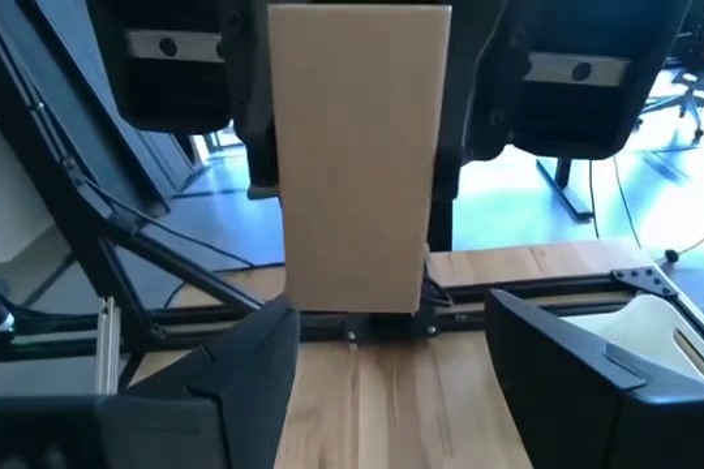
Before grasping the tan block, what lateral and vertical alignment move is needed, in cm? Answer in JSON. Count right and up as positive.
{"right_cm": -1.1, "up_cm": 4.1}
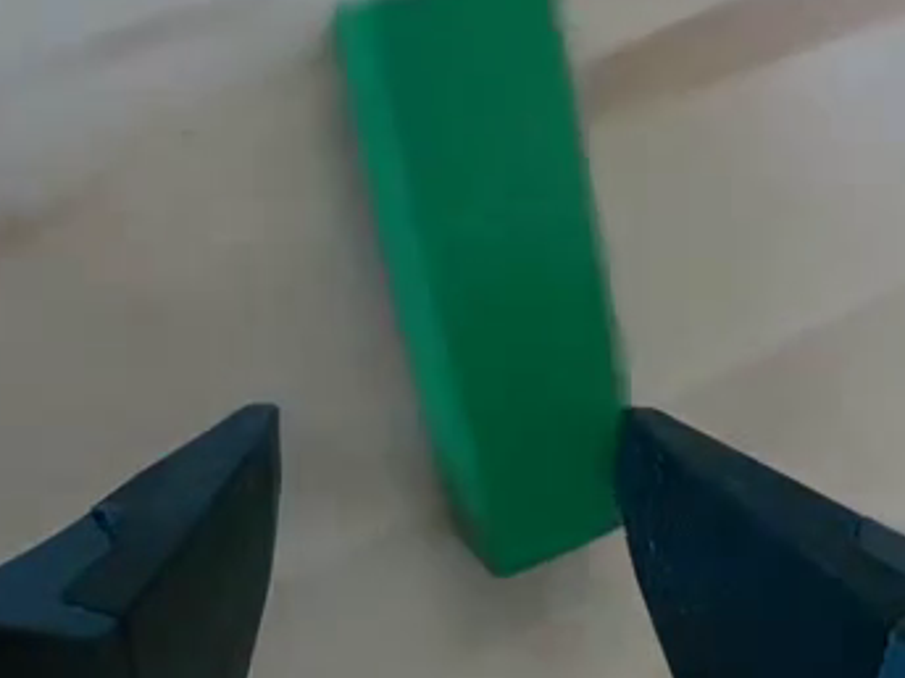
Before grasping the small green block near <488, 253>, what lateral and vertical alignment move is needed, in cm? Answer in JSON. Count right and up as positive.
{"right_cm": 0.3, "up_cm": 2.5}
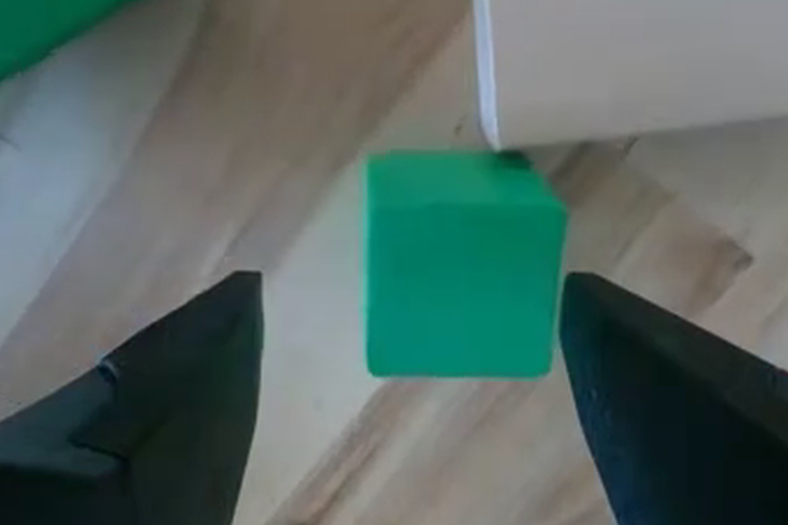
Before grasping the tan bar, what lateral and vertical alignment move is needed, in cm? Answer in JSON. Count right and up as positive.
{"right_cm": 4.2, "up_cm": 3.6}
